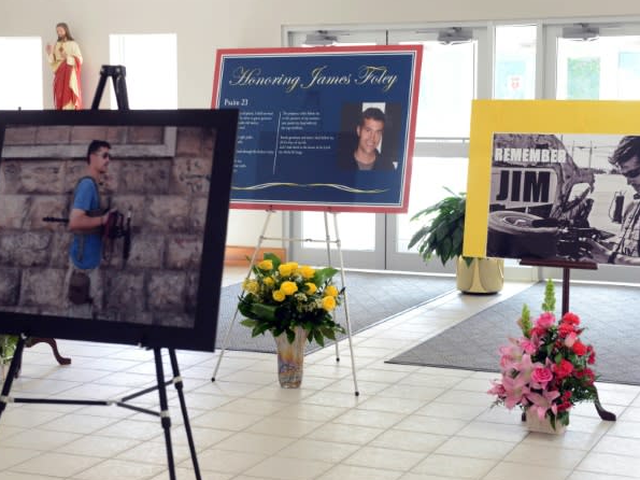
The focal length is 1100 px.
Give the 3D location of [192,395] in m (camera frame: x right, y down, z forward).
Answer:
(-0.62, 0.76, 5.36)

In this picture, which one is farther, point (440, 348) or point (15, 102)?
point (15, 102)

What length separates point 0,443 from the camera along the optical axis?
4.51 metres

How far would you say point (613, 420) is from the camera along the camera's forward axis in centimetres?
488

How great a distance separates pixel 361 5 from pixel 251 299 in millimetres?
4991

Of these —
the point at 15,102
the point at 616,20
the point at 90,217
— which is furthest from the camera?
the point at 15,102

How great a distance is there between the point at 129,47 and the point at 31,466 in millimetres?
7305

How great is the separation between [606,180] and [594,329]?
2.35 meters

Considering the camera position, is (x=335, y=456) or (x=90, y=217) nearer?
(x=90, y=217)

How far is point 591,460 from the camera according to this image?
168 inches

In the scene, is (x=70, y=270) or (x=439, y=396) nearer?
(x=70, y=270)

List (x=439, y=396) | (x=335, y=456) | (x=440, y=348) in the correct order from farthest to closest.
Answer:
(x=440, y=348) → (x=439, y=396) → (x=335, y=456)

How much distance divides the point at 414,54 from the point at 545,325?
1664 mm

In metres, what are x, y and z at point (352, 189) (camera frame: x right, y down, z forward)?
(0.16, -0.25, 5.54)

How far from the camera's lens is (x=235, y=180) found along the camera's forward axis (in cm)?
586

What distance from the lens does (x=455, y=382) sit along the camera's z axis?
566 cm

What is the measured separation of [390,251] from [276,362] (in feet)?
13.6

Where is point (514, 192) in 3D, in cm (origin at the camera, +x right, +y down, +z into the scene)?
(90, -22, 509)

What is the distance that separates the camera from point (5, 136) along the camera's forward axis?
11.3 ft

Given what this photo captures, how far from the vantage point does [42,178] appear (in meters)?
3.36

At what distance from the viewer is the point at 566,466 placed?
418cm

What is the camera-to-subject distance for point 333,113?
18.5 feet

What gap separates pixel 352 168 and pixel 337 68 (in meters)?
0.55
